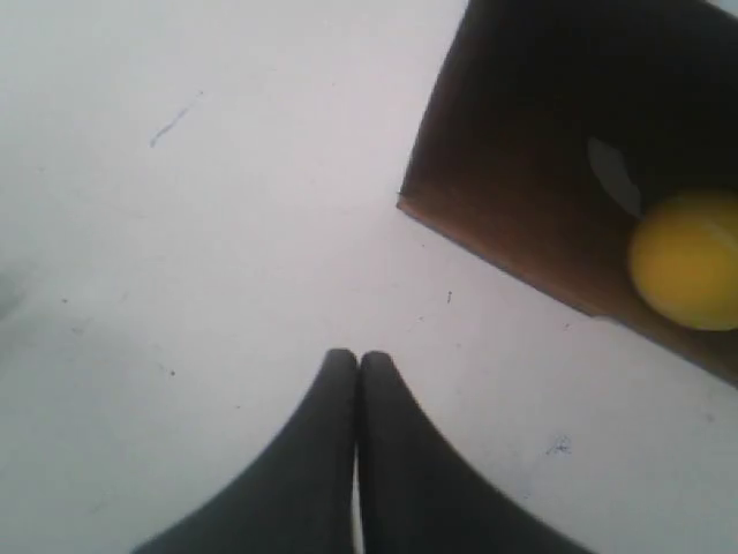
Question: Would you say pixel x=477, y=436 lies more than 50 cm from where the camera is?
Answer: nope

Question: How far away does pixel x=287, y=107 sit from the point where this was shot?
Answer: 26.4 cm

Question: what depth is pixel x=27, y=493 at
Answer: 16.9 cm

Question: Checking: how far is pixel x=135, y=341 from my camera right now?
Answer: 19.8 cm

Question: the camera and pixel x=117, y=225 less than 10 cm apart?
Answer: nope

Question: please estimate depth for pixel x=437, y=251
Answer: 23.8 cm

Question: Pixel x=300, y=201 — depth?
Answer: 23.9 cm

